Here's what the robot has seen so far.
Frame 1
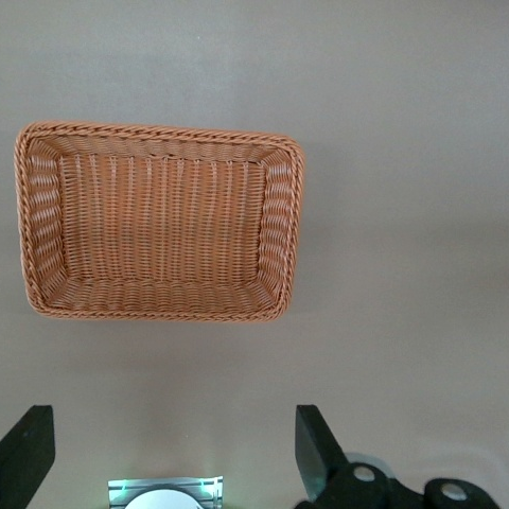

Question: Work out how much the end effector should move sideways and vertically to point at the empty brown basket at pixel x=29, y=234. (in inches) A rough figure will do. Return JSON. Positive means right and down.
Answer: {"right_in": -8, "down_in": -2}

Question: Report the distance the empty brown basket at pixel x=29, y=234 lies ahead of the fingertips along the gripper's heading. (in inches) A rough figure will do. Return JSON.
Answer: {"answer_in": 13}

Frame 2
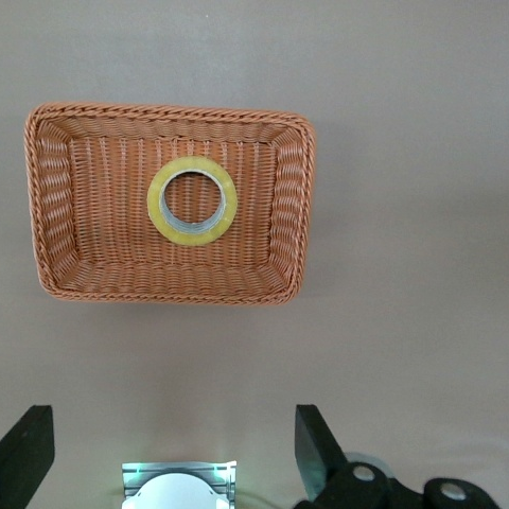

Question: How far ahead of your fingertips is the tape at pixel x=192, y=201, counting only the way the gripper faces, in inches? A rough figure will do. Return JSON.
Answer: {"answer_in": 16}

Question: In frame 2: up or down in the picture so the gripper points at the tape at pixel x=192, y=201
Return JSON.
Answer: {"answer": "up"}

